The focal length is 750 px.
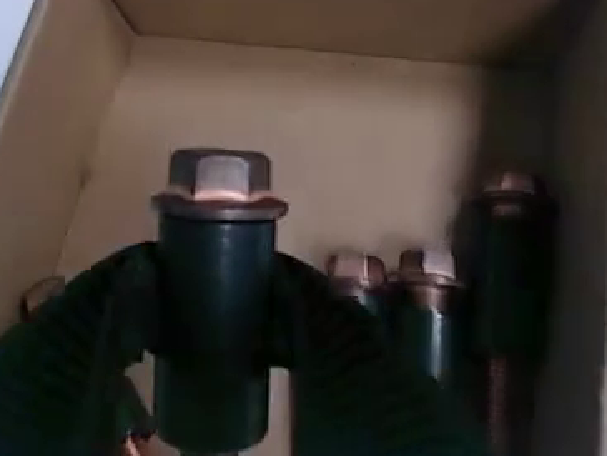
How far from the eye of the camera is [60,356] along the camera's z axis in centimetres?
10.2

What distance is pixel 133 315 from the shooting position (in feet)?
0.394

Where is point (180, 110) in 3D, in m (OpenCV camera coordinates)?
(-0.042, -0.040, 0.250)

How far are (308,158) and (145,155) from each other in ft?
0.181

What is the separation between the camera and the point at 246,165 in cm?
13.0

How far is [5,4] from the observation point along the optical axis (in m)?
0.287

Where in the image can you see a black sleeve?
(215, 313)

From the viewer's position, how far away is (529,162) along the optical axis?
22.4 cm

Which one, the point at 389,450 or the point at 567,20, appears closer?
the point at 389,450

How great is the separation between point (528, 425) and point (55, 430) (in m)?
0.135

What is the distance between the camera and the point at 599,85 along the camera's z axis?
18.9 cm

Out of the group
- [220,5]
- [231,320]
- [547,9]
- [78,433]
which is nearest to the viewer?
[78,433]

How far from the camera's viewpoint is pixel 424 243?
0.221 meters

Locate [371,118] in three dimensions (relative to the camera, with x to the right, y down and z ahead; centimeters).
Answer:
(2.2, -3.5, 23.8)

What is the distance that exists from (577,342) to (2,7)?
0.241 m

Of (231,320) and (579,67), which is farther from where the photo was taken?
(579,67)

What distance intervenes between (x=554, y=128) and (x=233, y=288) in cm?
13.4

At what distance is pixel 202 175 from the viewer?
12.7 centimetres
